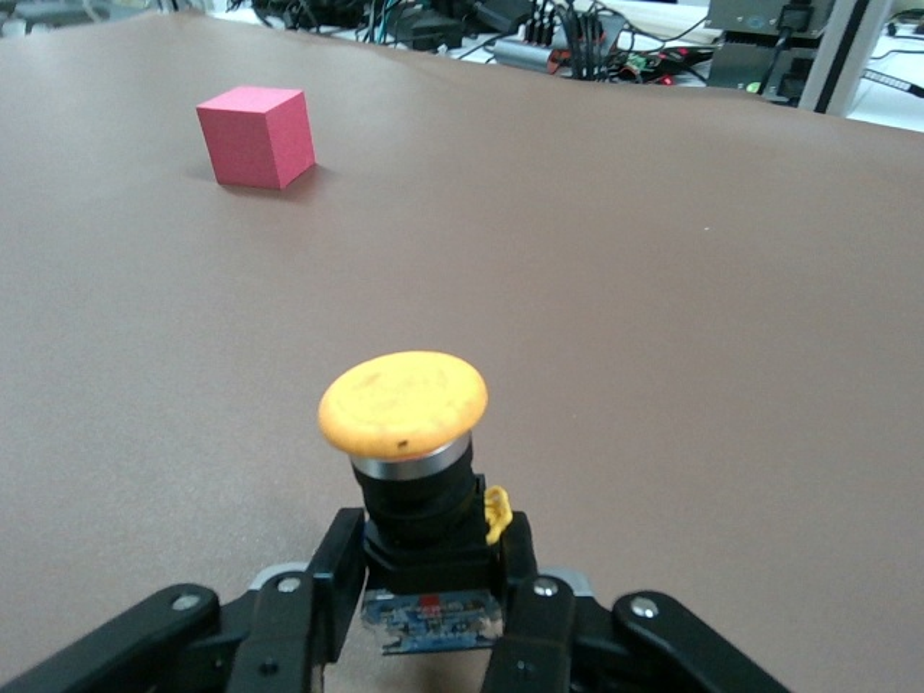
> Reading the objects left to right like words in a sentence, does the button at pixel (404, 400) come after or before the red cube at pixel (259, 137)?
After.
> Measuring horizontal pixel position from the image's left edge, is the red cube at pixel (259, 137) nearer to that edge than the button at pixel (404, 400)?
Yes.
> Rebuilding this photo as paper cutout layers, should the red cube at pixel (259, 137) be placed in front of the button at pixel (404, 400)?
No.
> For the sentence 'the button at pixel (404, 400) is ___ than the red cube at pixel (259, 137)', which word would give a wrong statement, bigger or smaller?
Bigger.
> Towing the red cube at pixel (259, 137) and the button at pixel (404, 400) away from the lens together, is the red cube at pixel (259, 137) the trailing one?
No.
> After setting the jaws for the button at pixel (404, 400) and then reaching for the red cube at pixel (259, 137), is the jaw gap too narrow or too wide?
Too narrow.
